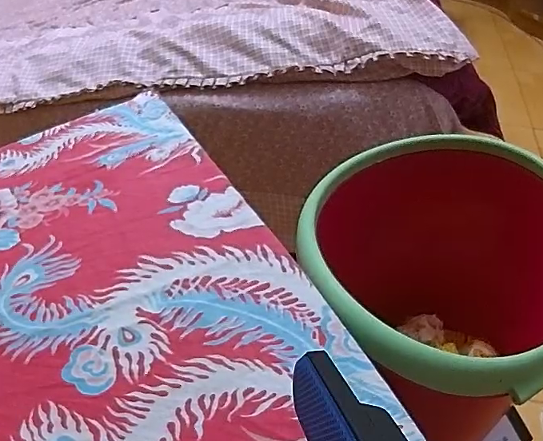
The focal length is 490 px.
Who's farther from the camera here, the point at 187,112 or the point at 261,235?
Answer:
Probably the point at 187,112.
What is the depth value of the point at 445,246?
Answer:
Looks like 0.482 metres.
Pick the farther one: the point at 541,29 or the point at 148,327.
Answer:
The point at 541,29 sits farther back.
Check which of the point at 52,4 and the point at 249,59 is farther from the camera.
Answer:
Probably the point at 52,4.
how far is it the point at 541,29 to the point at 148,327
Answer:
About 2.435 metres, straight-line.
